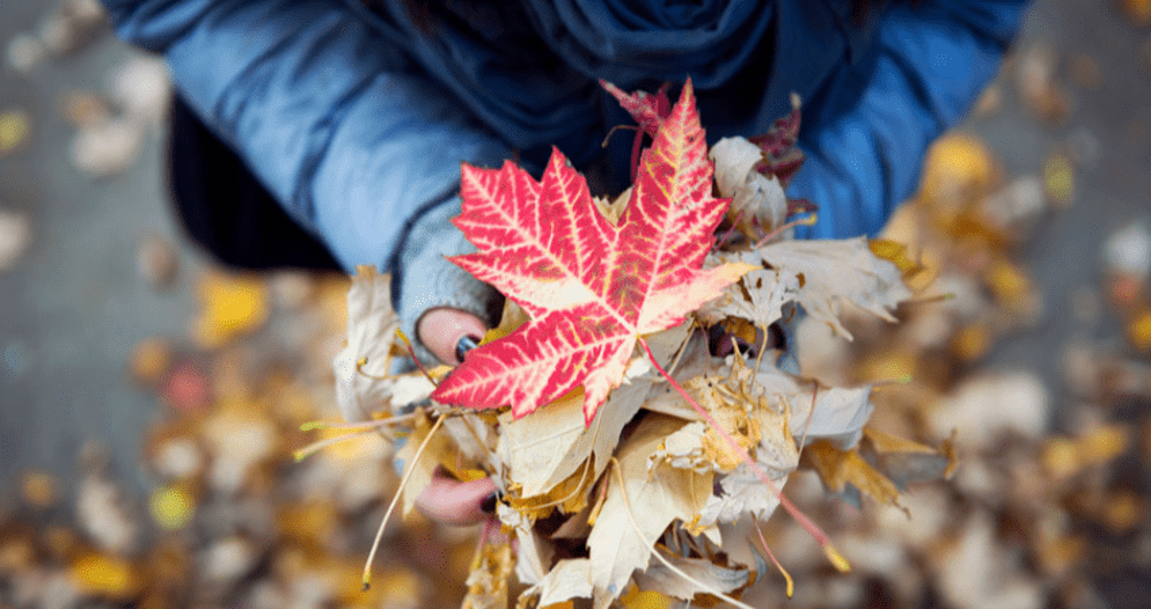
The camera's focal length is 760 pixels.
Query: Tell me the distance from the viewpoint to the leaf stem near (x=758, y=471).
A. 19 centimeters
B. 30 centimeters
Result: B. 30 centimeters
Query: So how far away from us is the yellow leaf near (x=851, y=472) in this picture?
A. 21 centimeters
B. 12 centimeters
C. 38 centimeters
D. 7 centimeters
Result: C. 38 centimeters
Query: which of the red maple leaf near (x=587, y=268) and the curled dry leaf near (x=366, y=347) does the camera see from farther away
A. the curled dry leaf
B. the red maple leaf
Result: A. the curled dry leaf
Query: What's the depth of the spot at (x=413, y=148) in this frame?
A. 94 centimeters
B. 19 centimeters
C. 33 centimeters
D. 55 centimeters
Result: D. 55 centimeters
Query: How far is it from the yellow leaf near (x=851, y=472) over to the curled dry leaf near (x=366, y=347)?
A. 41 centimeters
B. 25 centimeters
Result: B. 25 centimeters
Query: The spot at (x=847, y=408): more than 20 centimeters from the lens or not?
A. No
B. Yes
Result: B. Yes
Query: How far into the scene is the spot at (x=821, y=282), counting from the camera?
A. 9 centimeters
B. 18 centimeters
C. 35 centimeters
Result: C. 35 centimeters
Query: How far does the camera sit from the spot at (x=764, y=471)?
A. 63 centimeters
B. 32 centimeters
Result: B. 32 centimeters
